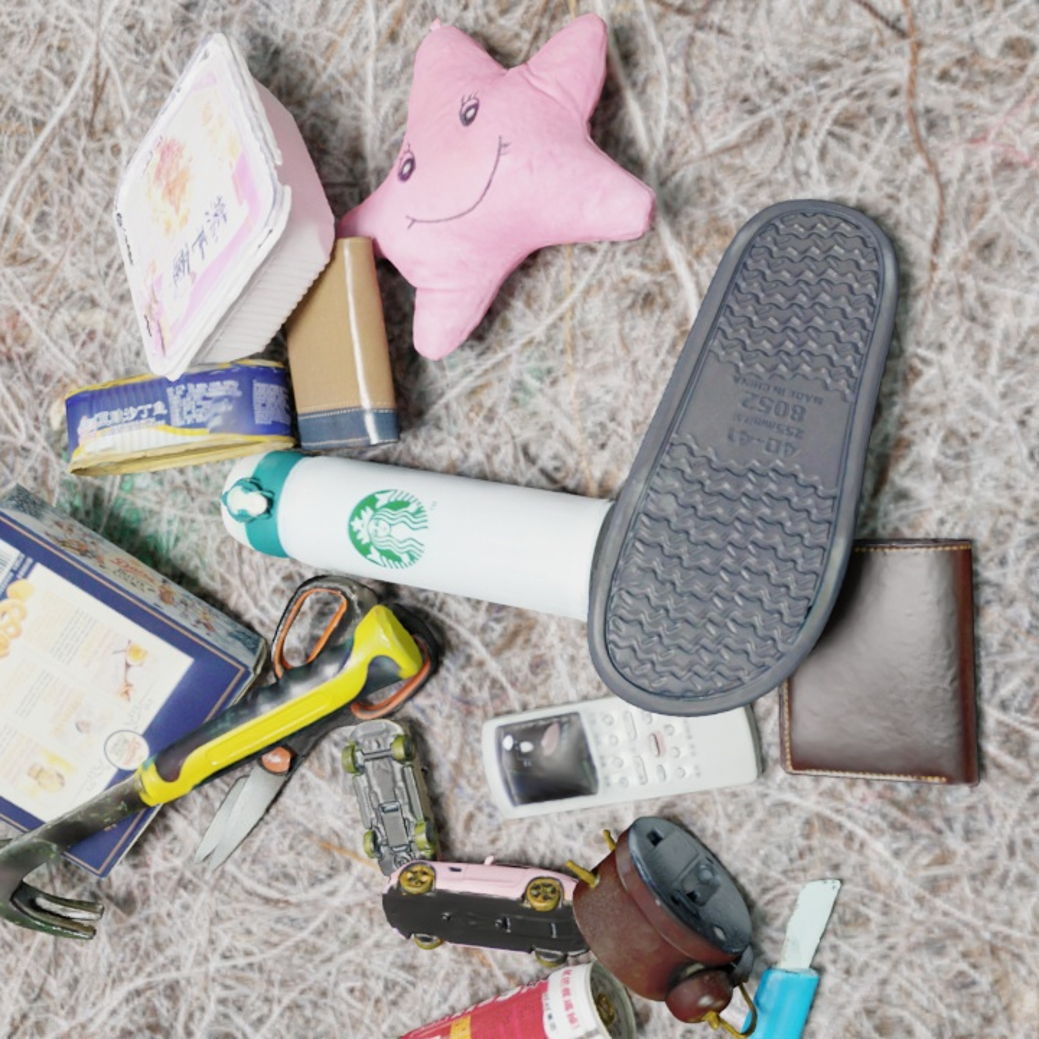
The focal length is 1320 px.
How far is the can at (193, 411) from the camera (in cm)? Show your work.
Edges: (67, 434), (289, 402)
Actual size across the line of sight ≈ 13.4 cm
Size in pixels = √((289 − 67)² + (434 − 402)²) = 224 px
Distance from the camera = focal length × actual size / size in pixels = 1320 × 13.4 / 224 = 79.0 cm
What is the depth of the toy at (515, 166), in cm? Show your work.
Edges: (336, 232), (605, 63)
Actual size across the line of sight ≈ 17.1 cm
Size in pixels = √((605 − 336)² + (232 − 63)²) = 318 px
Distance from the camera = focal length × actual size / size in pixels = 1320 × 17.1 / 318 = 71.0 cm
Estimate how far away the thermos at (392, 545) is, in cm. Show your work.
Edges: (225, 485), (594, 557)
Actual size across the line of sight ≈ 20.8 cm
Size in pixels = √((594 − 225)² + (557 − 485)²) = 376 px
Distance from the camera = focal length × actual size / size in pixels = 1320 × 20.8 / 376 = 73.0 cm
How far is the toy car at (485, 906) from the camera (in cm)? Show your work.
Edges: (381, 894), (575, 920)
Actual size across the line of sight ≈ 10.8 cm
Size in pixels = √((575 − 381)² + (920 − 894)²) = 196 px
Distance from the camera = focal length × actual size / size in pixels = 1320 × 10.8 / 196 = 72.7 cm
